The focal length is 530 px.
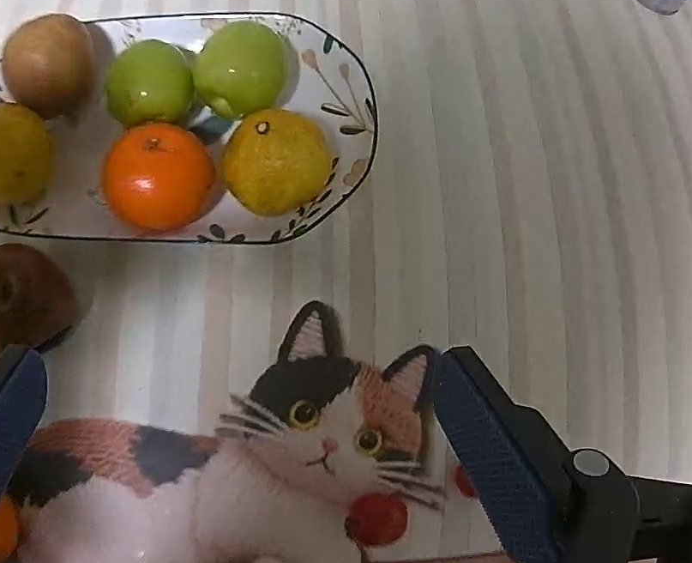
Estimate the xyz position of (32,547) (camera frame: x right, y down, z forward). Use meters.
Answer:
(-0.178, 0.173, 0.254)

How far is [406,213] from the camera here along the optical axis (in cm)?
32.0

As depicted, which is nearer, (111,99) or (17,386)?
(17,386)

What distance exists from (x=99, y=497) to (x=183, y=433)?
66 mm

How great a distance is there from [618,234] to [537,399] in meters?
0.125

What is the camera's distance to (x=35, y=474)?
10.42 inches

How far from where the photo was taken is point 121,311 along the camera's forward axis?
29.1cm

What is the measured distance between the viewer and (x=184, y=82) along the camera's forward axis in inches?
10.90

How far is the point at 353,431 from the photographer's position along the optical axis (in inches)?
11.43

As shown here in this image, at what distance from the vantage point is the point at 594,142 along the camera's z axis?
344 millimetres

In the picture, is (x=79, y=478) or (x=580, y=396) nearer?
(x=79, y=478)

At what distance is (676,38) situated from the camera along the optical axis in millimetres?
379

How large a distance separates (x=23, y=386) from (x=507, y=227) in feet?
0.955

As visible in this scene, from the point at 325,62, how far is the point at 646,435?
1.065 ft

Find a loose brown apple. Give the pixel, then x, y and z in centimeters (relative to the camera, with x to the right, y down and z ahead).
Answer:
(19,295), at (-16.4, 1.2, 23.4)

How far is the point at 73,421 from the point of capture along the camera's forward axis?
10.81 inches

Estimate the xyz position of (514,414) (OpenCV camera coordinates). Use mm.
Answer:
(31, 24, 91)

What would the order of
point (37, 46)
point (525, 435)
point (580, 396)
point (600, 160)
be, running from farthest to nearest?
point (600, 160) → point (580, 396) → point (37, 46) → point (525, 435)

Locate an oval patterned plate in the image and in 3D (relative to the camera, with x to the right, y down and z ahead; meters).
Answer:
(353, 105), at (0.007, -0.105, 0.310)
